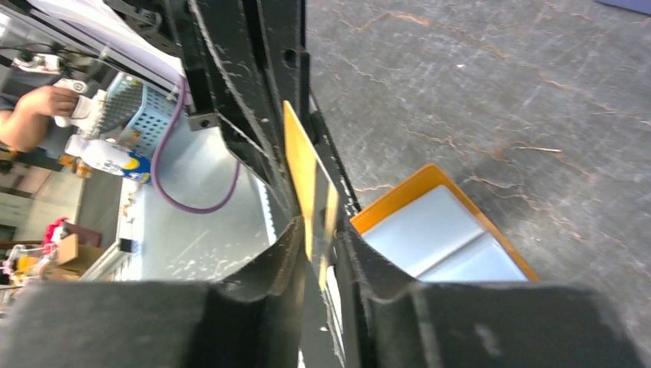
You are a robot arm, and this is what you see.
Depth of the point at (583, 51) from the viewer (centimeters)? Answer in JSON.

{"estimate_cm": 26.4}

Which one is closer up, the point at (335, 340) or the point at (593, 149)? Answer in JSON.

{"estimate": "point at (593, 149)"}

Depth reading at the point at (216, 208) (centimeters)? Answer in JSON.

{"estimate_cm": 43.2}

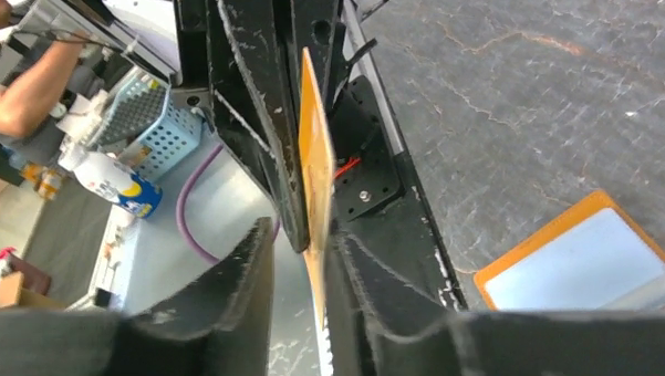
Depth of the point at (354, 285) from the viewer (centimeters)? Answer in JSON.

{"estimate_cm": 9.1}

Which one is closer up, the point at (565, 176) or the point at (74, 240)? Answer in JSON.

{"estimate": "point at (565, 176)"}

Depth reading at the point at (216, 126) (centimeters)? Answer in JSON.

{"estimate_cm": 22.0}

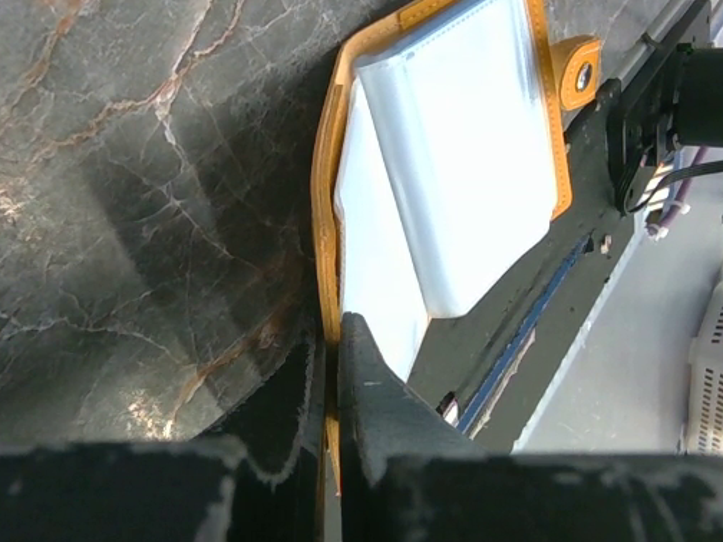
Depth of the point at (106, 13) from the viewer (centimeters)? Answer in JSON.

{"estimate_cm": 11.3}

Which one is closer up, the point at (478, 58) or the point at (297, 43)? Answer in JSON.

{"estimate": "point at (297, 43)"}

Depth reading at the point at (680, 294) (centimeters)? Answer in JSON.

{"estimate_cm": 58.6}

